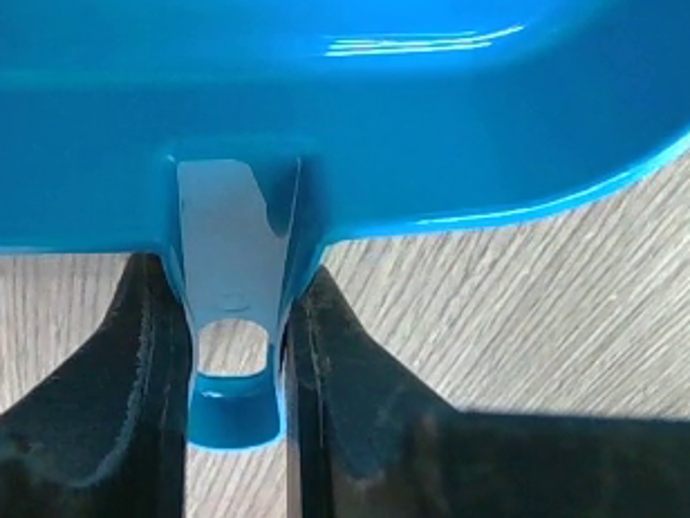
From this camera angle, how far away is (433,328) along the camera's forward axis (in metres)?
0.190

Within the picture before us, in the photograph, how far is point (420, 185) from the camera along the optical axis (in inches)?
4.32

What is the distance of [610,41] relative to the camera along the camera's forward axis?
0.111m

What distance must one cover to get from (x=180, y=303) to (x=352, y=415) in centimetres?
4.0

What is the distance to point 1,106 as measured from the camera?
0.110 meters

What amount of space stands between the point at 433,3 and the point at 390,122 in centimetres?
1.6

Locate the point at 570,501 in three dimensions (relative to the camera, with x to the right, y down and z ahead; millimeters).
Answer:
(8, 9, 35)

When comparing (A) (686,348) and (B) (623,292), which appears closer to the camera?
(B) (623,292)

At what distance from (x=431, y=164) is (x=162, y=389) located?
44 millimetres

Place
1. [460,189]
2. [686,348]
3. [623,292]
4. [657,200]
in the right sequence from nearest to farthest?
[460,189] → [657,200] → [623,292] → [686,348]

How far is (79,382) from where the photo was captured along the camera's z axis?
0.090m

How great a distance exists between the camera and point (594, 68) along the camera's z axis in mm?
112

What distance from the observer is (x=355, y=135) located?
0.114 m

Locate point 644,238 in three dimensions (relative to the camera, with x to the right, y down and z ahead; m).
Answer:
(0.056, -0.004, 0.173)

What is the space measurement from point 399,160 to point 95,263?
65 mm

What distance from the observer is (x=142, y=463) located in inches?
2.69

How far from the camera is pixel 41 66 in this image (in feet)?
0.365

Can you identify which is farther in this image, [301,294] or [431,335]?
[431,335]

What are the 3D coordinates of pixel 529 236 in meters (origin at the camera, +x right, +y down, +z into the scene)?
(0.034, -0.004, 0.166)

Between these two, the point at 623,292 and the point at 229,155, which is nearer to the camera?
the point at 229,155

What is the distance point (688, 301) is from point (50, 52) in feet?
0.478

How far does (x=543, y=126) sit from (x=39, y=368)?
116mm

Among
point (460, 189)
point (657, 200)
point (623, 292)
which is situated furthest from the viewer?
point (623, 292)
